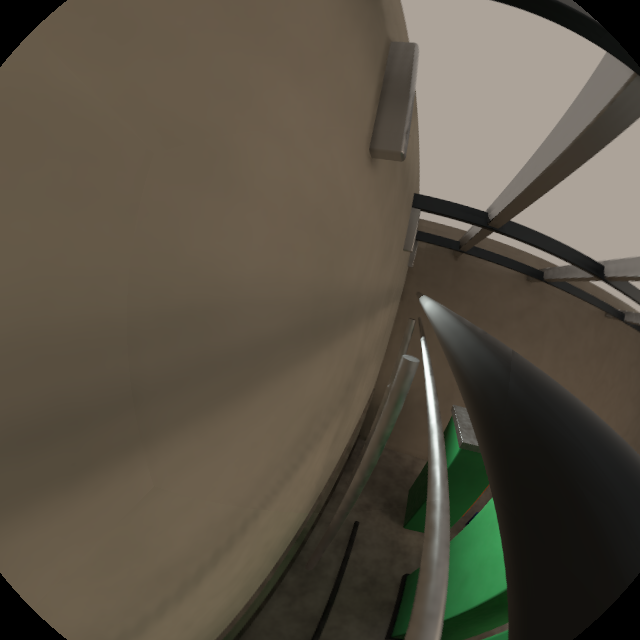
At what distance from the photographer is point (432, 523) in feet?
0.901

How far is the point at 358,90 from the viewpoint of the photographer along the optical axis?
268 millimetres

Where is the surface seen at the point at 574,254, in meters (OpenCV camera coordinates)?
(1.929, -0.496, 1.093)

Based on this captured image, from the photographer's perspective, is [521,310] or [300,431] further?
[521,310]

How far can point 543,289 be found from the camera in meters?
2.472

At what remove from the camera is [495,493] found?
0.061 metres

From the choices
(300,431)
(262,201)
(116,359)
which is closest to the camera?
(116,359)

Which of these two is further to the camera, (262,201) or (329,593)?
(329,593)

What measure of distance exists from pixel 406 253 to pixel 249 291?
218.4cm

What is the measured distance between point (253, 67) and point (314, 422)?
0.670m

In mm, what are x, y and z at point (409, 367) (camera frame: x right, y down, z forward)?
(325, 173, 842)

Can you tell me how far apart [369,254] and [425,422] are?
3596 millimetres

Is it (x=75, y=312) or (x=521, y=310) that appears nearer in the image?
(x=75, y=312)

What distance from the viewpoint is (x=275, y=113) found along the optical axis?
15.5 centimetres

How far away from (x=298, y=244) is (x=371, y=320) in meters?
0.795

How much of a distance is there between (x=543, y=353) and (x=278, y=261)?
13.488ft

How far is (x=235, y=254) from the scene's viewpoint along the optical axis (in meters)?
0.181

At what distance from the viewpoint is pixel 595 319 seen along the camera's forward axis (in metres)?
2.086

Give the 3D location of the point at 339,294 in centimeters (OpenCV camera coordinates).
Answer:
(3.8, -5.0, 47.5)

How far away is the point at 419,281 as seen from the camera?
318.6cm

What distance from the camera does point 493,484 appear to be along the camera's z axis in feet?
0.215

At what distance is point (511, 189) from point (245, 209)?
4.668 feet

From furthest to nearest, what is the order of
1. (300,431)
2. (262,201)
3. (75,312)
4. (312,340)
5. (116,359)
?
1. (300,431)
2. (312,340)
3. (262,201)
4. (116,359)
5. (75,312)
